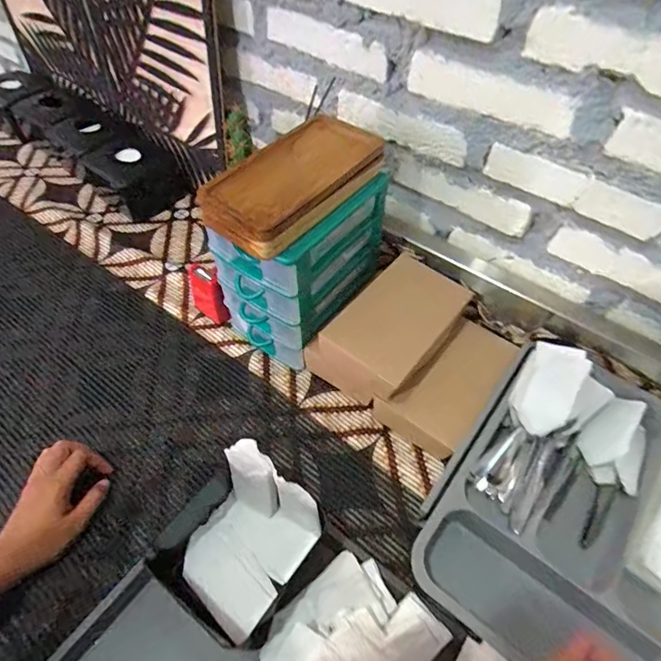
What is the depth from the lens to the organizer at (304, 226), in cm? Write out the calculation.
Edge pixels: (302, 122), (301, 368)
Real size across the view ≈ 30.6 cm
Apparent size = √((302 − 301)² + (368 − 122)²) = 246 px
Focal length ≈ 440 px
Depth = focal length × real size ÷ apparent size = 440 × 30.6 ÷ 246 = 54.7 cm
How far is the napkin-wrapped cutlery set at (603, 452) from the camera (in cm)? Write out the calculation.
Edge pixels: (629, 400), (630, 496)
Real size across the view ≈ 10.6 cm
Apparent size = √((630 − 629)² + (496 − 400)²) = 96 px
Depth = focal length × real size ÷ apparent size = 440 × 10.6 ÷ 96 = 48.6 cm
